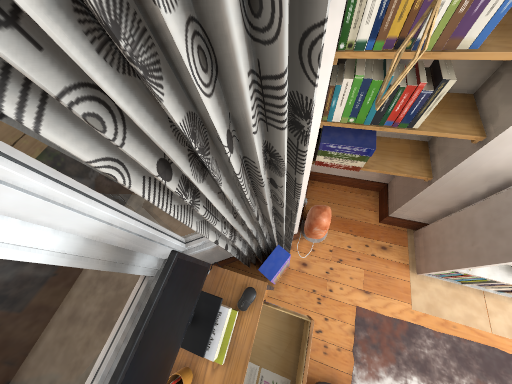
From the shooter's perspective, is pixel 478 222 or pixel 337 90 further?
pixel 478 222

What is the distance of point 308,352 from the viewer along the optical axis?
0.797 meters

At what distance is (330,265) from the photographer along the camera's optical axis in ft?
5.440

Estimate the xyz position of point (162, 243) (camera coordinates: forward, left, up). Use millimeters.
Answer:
(966, 485, -267)

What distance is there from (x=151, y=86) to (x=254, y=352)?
48.57 inches

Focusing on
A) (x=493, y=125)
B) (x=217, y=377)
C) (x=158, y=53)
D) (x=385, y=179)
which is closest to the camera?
(x=158, y=53)

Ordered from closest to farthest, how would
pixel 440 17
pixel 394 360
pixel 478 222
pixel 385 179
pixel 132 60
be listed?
pixel 132 60 < pixel 440 17 < pixel 478 222 < pixel 394 360 < pixel 385 179

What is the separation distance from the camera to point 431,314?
140.8 cm

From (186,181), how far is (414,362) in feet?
6.374

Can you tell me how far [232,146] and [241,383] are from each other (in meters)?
0.948

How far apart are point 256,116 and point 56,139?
32.2cm

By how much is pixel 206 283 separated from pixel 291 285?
36.99 inches

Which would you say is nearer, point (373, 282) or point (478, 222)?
point (478, 222)

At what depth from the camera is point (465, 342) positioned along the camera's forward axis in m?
1.310

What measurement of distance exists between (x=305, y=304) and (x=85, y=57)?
182.4 centimetres

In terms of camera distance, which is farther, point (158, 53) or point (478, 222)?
point (478, 222)

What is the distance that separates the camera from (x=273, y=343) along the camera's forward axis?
98.7cm

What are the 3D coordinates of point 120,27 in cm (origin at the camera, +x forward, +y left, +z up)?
(20.5, 14.9, 18.1)

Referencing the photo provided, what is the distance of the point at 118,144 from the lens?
0.307 metres

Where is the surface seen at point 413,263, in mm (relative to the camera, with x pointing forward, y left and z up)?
(1578, -1333, -605)

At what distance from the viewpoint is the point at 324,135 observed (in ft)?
3.577

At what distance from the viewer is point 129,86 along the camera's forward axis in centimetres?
27.5

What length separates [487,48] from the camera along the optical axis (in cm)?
62.2
